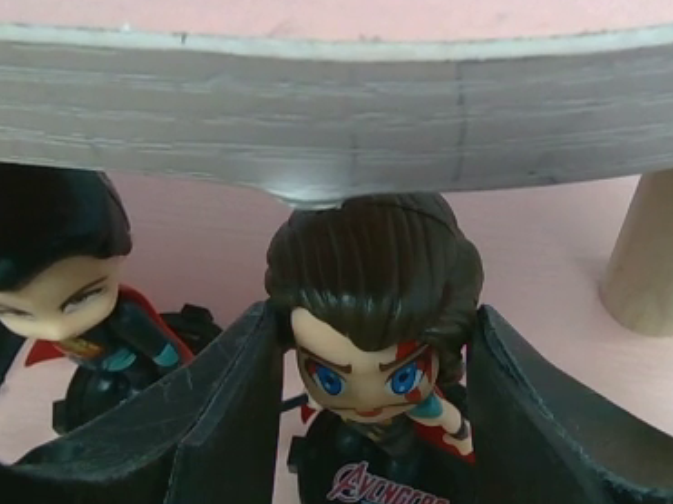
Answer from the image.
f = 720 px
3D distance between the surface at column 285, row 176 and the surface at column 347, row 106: 0.4 in.
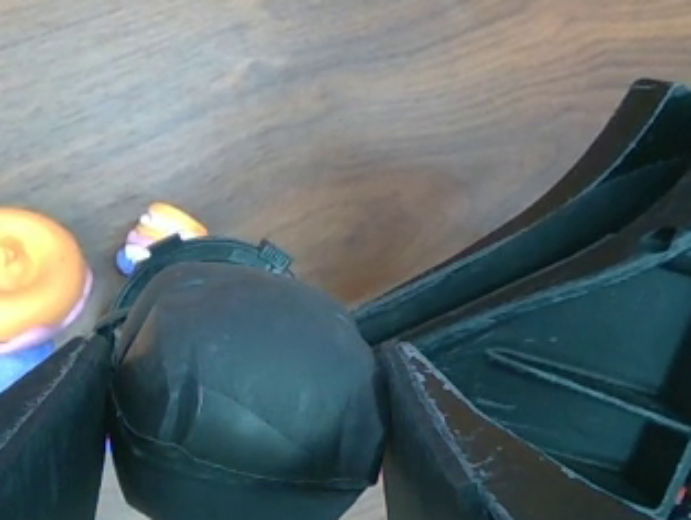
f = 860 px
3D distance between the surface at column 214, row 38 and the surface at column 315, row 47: 1.8 in.
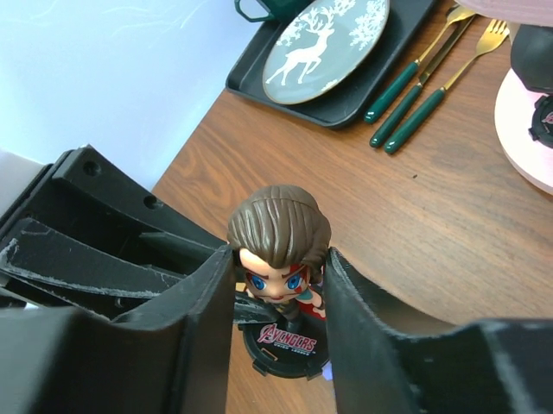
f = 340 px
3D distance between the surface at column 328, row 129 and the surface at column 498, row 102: 7.9 in.
